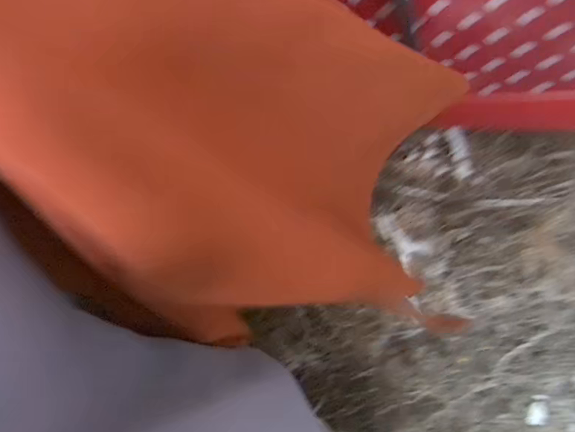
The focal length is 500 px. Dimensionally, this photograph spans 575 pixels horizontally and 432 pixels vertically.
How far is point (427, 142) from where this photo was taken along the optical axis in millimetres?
384

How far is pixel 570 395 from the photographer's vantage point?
1.040 feet

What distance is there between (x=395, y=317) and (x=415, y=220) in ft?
0.203

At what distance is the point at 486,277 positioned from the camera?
1.136 feet

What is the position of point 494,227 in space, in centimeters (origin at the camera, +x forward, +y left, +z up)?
(35.5, -11.7, -0.7)

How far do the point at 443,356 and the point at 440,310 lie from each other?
25mm

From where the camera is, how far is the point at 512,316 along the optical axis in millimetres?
336

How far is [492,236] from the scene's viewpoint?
0.354m

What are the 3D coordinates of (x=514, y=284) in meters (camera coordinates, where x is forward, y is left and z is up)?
(0.341, -0.122, -0.038)

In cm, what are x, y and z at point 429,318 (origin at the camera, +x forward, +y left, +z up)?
(34.3, -7.9, -5.8)

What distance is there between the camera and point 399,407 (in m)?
0.329

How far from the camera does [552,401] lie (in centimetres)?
31.7

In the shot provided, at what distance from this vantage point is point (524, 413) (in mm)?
317

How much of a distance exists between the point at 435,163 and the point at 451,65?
75 mm

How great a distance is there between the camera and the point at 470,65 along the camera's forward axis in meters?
0.317
